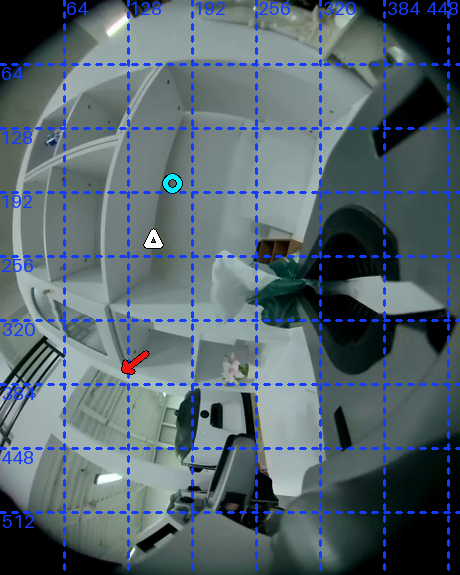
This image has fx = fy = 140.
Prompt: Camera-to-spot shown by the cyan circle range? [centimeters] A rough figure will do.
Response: around 41 centimeters

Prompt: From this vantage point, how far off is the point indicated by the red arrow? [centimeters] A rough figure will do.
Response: around 38 centimeters

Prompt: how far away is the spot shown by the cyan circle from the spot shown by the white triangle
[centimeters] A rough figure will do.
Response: around 22 centimeters

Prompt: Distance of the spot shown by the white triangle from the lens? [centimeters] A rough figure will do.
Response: around 48 centimeters

